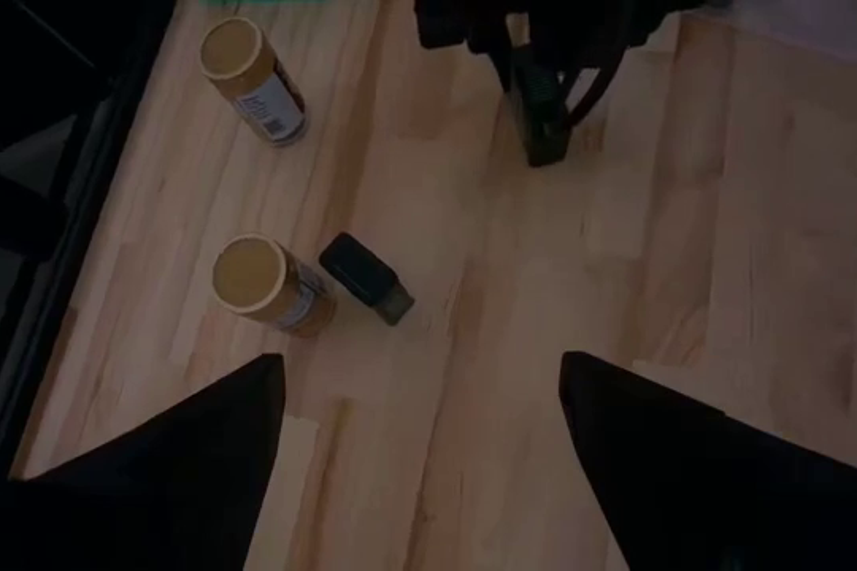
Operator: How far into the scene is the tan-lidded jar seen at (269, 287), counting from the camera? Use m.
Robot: Approx. 0.35 meters
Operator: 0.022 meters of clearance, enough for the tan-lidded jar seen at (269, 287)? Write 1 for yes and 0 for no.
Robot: 0
